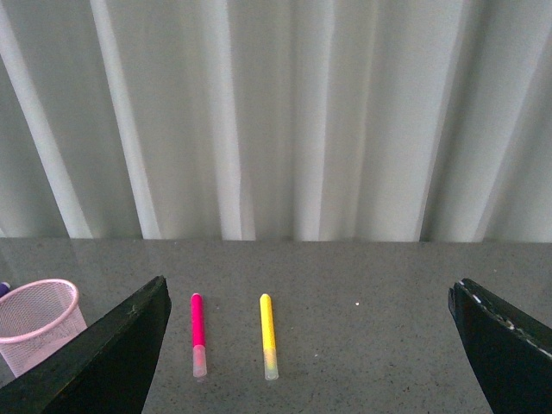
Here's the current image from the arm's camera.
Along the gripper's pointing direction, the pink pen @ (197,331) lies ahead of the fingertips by 23.0cm.
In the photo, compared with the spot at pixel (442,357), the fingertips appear higher.
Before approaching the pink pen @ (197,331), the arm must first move 11.1cm left and 28.8cm down.
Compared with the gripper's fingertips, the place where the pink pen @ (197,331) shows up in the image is lower.
